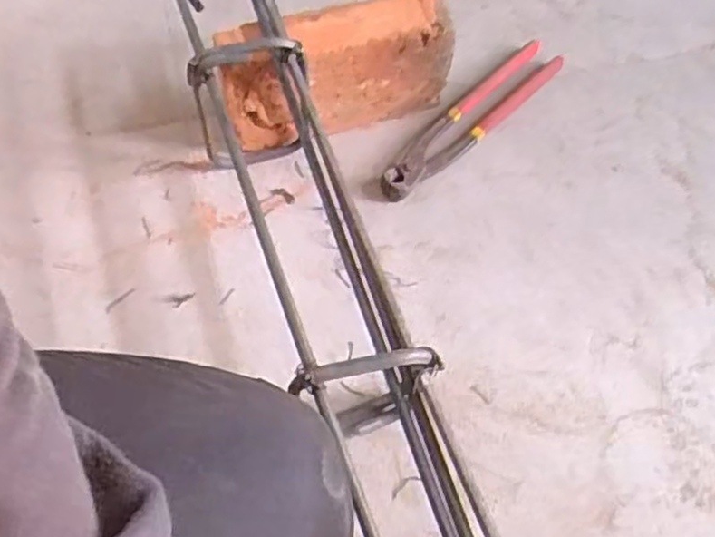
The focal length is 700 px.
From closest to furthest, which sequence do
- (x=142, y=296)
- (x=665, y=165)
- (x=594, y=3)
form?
(x=142, y=296)
(x=665, y=165)
(x=594, y=3)

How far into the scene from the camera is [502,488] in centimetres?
48.1

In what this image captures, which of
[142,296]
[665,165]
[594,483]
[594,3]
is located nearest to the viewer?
[594,483]

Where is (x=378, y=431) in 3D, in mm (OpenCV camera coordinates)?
(15, 116, 497)

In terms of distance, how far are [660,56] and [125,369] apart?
1.888 ft

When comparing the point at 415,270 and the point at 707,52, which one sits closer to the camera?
the point at 415,270

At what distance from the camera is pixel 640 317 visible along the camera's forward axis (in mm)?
540

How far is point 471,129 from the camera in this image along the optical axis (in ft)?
1.989

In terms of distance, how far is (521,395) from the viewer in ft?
1.679

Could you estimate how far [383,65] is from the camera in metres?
0.563

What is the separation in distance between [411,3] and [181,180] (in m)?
0.238

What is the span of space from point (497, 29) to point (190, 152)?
0.316 metres

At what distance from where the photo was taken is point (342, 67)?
0.558m

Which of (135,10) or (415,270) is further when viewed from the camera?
(135,10)

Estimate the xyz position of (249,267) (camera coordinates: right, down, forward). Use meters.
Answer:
(-0.085, -0.001, 0.549)

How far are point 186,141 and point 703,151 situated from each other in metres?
0.454

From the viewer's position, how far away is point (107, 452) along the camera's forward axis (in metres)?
0.255

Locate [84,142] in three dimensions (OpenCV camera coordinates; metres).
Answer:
(-0.245, -0.113, 0.621)

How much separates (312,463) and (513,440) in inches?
9.13

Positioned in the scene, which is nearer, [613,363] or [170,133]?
[613,363]

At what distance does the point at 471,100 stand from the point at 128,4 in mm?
362

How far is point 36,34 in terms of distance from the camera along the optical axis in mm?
665

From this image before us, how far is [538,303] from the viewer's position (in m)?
0.547
